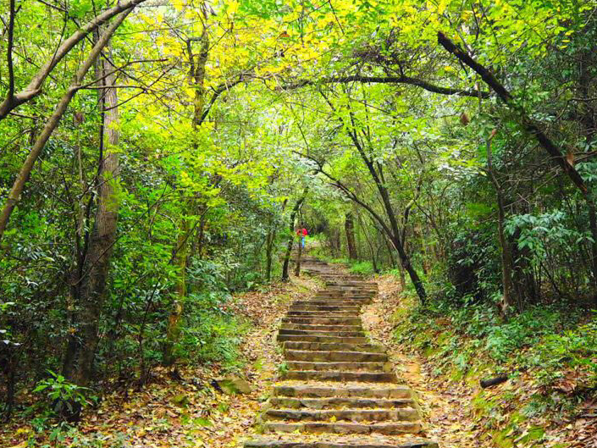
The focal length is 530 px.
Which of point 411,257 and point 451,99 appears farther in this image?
point 411,257

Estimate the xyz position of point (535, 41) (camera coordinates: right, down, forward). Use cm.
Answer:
(327, -252, 707)

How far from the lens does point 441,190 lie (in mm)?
11710

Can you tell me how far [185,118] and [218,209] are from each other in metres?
1.85

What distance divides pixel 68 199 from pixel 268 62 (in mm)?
3401

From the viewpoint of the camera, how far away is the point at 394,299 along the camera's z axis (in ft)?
53.3

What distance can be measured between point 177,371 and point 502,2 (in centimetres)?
692

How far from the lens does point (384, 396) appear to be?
309 inches

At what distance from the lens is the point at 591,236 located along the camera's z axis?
7.47 meters

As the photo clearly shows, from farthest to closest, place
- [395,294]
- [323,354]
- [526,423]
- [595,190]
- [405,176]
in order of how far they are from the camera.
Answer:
[395,294] > [405,176] > [323,354] > [595,190] > [526,423]

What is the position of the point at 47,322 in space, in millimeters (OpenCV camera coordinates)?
(-3044, 1183, 6510)

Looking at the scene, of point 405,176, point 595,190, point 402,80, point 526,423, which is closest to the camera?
point 526,423

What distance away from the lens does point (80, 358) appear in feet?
22.1

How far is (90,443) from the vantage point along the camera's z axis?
5754 mm

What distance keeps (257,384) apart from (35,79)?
690cm

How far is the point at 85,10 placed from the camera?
4.95 metres

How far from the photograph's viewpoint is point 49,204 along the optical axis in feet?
22.4

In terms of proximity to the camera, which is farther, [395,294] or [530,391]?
[395,294]

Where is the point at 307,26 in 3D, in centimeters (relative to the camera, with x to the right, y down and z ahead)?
(14, -282, 735)

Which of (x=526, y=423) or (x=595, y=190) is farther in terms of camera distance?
(x=595, y=190)

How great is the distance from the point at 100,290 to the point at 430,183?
7.99 meters

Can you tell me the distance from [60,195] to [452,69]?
22.1ft

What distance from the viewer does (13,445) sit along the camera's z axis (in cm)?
575
